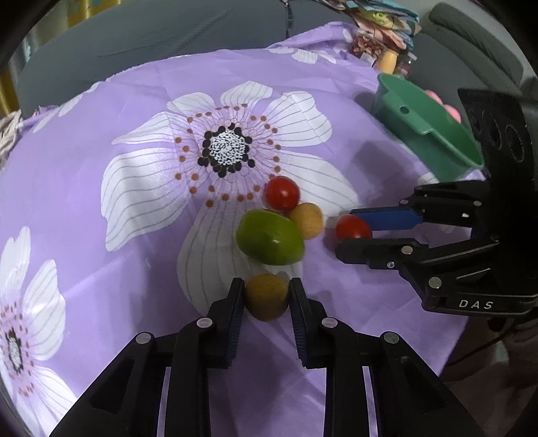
**The green bowl at x=402, y=116 should sit in the middle of the final image. Trimming is not allowed, only adding canvas: which side, left or right? Return JSON.**
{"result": "right"}

**To move the green bowl at x=402, y=116 to the centre of the picture, should it be slid left or right? Return JSON.**
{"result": "left"}

